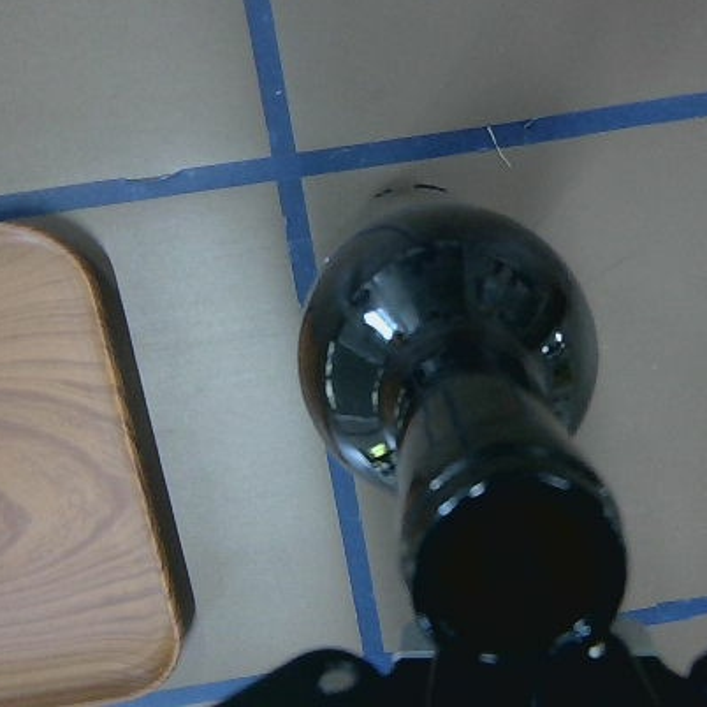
The wooden tray located at x=27, y=593 lies roughly 299 mm from the fingertips.
